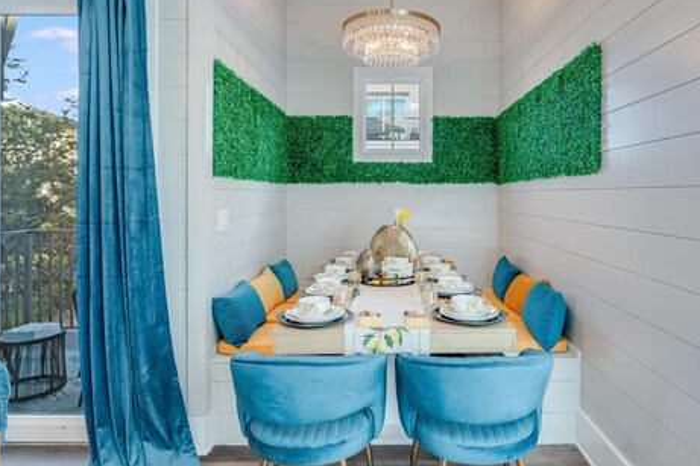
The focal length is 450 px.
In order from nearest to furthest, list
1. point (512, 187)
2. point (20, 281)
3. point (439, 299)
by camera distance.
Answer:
point (439, 299), point (20, 281), point (512, 187)

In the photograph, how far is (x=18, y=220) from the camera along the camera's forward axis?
264 cm

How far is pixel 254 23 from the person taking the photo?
318 cm

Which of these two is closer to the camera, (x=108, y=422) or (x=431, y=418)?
(x=431, y=418)

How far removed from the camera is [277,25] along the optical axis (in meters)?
3.80

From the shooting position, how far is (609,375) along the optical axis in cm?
198

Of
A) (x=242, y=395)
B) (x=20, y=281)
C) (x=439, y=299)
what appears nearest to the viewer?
(x=242, y=395)

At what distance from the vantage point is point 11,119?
8.57 ft

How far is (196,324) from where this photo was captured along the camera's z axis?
245 centimetres

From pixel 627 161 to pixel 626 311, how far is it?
630 millimetres

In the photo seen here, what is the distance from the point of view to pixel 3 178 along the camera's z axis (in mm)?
2637

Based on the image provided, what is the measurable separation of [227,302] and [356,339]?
0.94 metres

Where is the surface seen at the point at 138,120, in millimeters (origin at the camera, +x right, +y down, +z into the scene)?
(-986, -538, 2237)

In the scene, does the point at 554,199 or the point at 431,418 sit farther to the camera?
the point at 554,199

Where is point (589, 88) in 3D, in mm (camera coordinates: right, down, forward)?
(1169, -702, 2059)

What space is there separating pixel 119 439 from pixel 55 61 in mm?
1956

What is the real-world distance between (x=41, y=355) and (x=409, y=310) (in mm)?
2070

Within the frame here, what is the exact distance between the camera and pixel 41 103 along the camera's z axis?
2.58 m

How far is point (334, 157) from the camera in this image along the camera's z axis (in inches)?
163

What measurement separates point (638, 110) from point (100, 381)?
2653 millimetres

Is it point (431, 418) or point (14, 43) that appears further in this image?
point (14, 43)

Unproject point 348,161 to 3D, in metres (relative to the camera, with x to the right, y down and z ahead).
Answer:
(0.00, -0.66, 4.13)

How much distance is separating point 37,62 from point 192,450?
2177 mm
